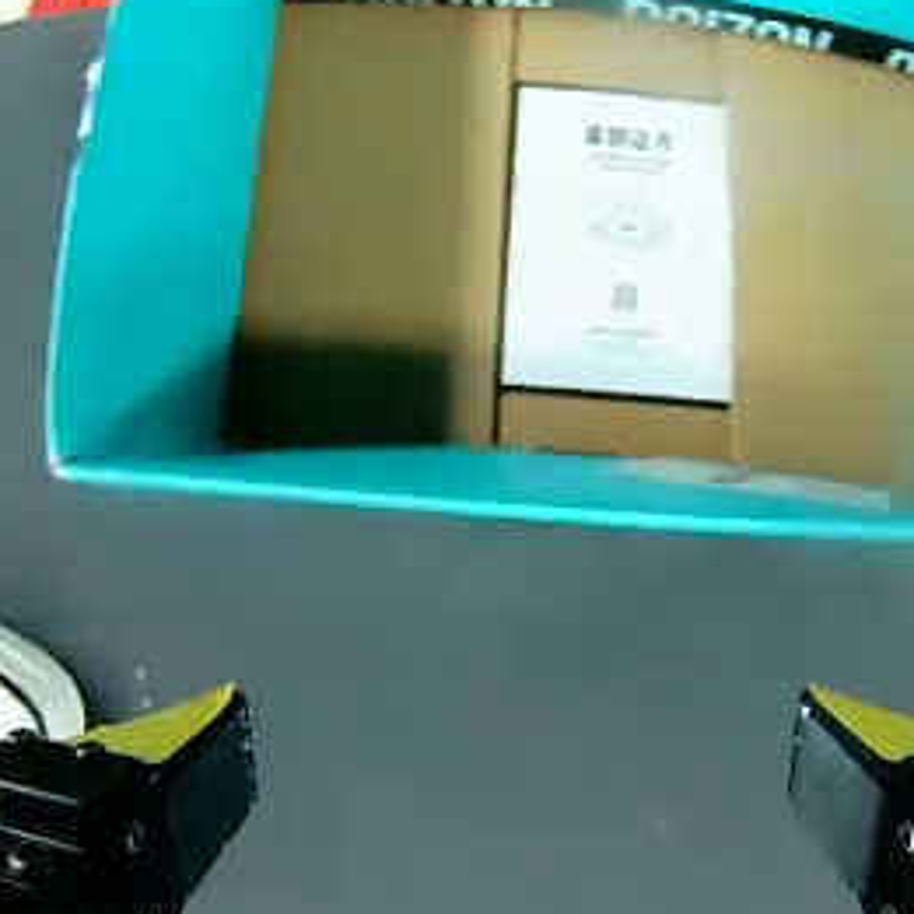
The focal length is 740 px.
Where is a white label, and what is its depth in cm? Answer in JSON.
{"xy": [621, 229], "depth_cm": 36.2}
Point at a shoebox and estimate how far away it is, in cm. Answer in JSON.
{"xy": [506, 194], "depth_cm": 36.4}
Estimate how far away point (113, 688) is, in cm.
36.4
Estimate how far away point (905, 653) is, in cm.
35.8
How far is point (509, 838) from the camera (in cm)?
36.0
